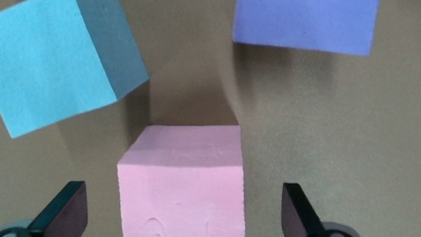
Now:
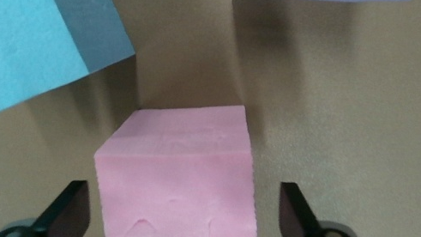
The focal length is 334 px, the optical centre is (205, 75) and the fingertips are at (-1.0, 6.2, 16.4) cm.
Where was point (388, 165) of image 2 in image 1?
[360, 180]
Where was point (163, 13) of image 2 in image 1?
[174, 45]
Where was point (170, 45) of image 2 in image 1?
[179, 72]
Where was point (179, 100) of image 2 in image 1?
[185, 119]
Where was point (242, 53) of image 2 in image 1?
[239, 82]
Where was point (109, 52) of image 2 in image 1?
[130, 80]
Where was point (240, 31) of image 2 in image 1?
[238, 64]
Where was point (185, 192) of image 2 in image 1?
[189, 197]
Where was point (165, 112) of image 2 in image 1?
[173, 129]
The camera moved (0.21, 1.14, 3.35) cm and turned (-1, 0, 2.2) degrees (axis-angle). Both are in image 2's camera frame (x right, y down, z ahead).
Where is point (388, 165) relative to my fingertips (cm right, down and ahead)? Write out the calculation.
In image 1: (360, 180)
Lens distortion: small
With the camera's turn undone = (360, 180) rotated by (1, 0, -2.2) degrees = (363, 168)
Disparity in x = 363 - 388 = -25 px
Pixels from centre = 363 - 205 = 158 px
Depth = (focal length * move right - pixels from centre * move ahead) / disparity = (334 * 0.21 - 158 * 3.35) / (-25) = (70.14 - 529.3) / (-25) = -459.16 / (-25) = 18.4 cm
Right of the camera: about 10.3 cm
Down from the camera: about 5.0 cm
From the fingertips = (right, down, depth) - fingertips = (10.3, 5.0, 18.4) - (-1.0, 6.2, 16.4) = (11.3, -1.2, 2.0) cm
If I closed now, would that point be between the fingertips? no
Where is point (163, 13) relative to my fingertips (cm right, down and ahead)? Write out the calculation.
In image 1: (174, 45)
Lens distortion: small
With the camera's turn undone = (174, 45) rotated by (1, 0, -2.2) degrees = (173, 40)
Disparity in y = 40 - 13 = 27 px
Pixels from centre = 40 - 75 = -35 px
Depth = (focal length * move down - pixels from centre * move ahead) / disparity = (334 * 1.14 - (-35) * 3.35) / 27 = (380.76 - (-117.25)) / 27 = 498.01 / 27 = 18.4 cm
Right of the camera = (x - centre x) * depth / focal length = (163 - 205) * 18.4 / 334 = -2.3 cm
Down from the camera = (y - centre y) * depth / focal length = (13 - 75) * 18.4 / 334 = -3.4 cm
From the fingertips = (right, down, depth) - fingertips = (-2.3, -3.4, 18.4) - (-1.0, 6.2, 16.4) = (-1.3, -9.6, 2.0) cm
If I closed now, would that point be between the fingertips? no
